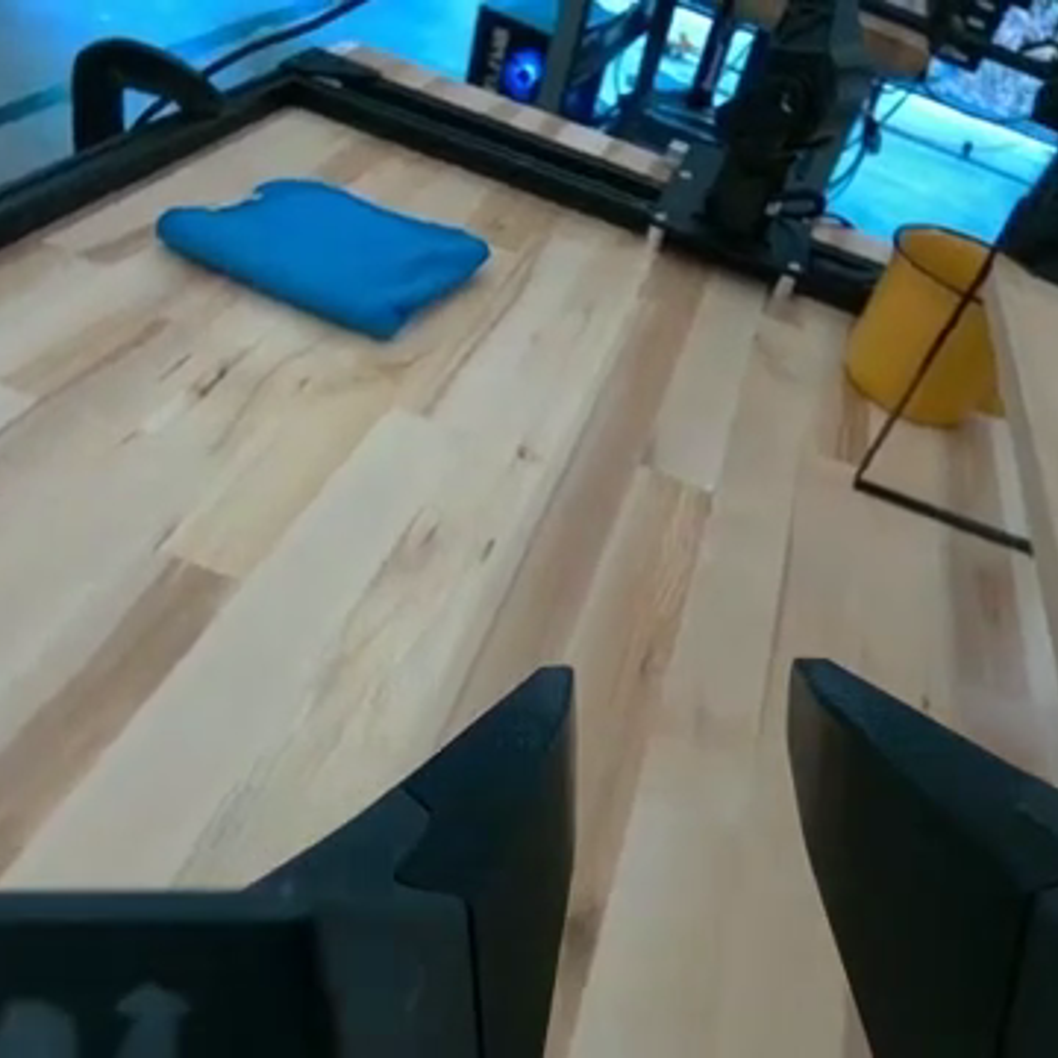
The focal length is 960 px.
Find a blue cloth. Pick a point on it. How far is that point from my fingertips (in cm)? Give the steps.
Where the fingertips would meet: at (679, 705), depth ≈ 11.0 cm
Blue cloth: at (336, 254), depth ≈ 56.8 cm
Ahead = object depth - fingertip depth = 56.8 - 11.0 = 45.8 cm
Right of the fingertips ≈ -16.2 cm
Down from the fingertips ≈ -18.9 cm
Total distance = √(ahead² + right² + down²) = √(45.8² + (-16.2)² + (-18.9)²) = 52.1 cm
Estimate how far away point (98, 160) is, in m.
0.572
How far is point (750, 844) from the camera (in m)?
0.362
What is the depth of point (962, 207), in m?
3.403
